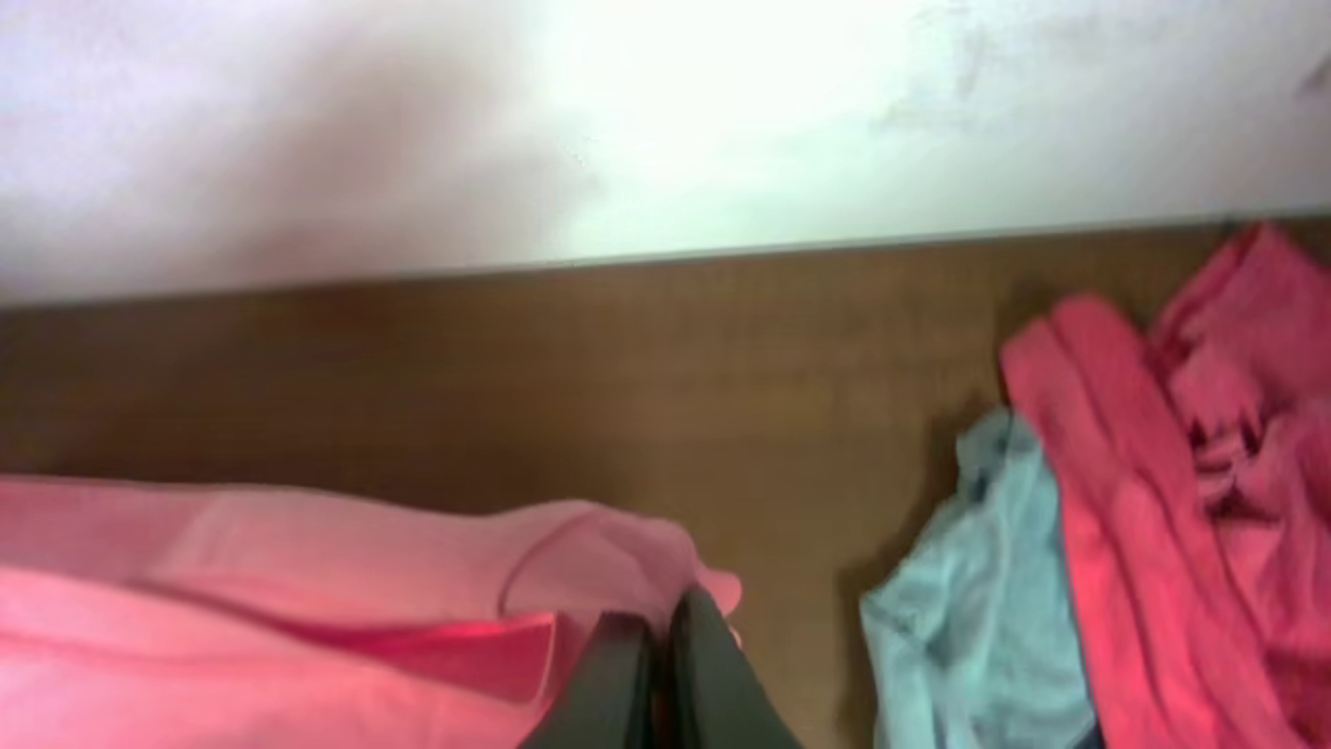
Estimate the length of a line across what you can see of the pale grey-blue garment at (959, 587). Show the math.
Actual span ~ 12.7 cm
Endpoints: (863, 599), (1066, 575)
Span in the image = sqrt((1066 - 863)**2 + (599 - 575)**2) = 204 px
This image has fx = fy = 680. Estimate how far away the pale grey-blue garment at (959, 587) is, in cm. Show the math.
Distance from the camera = focal length * actual span / span in the image = 680 * 12.7 / 204 = 42.3 cm
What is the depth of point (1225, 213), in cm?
49.4
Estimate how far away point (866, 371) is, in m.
0.490
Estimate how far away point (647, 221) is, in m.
0.505
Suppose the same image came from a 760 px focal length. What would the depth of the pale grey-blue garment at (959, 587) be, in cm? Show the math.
Distance from the camera = focal length * actual span / span in the image = 760 * 12.7 / 204 = 47.3 cm
